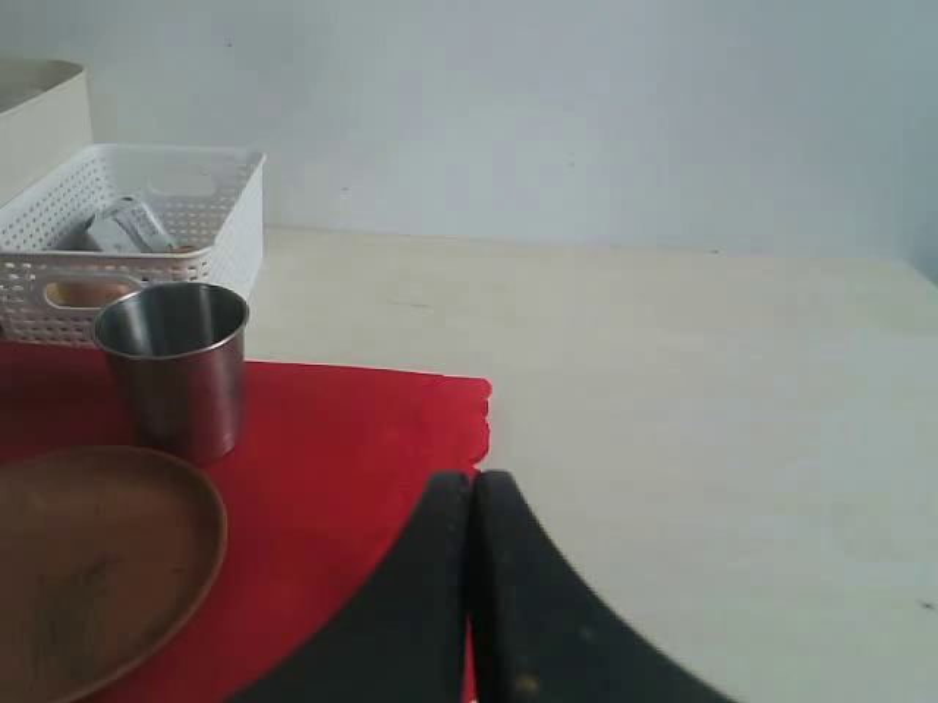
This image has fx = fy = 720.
To blur out the part of the round brown plate at [112, 530] for privacy, which half of the image can stay sharp, left or right?
[A] right
[B] left
Answer: A
Which direction, left or right, would you tug the white lattice basket at [202, 194] to get it nearer the middle of the image?
[A] left
[B] right
Answer: B
If the camera pans steadily, which direction, right or left, makes the cup drop out of view soonest?
[A] left
[B] right
Answer: B
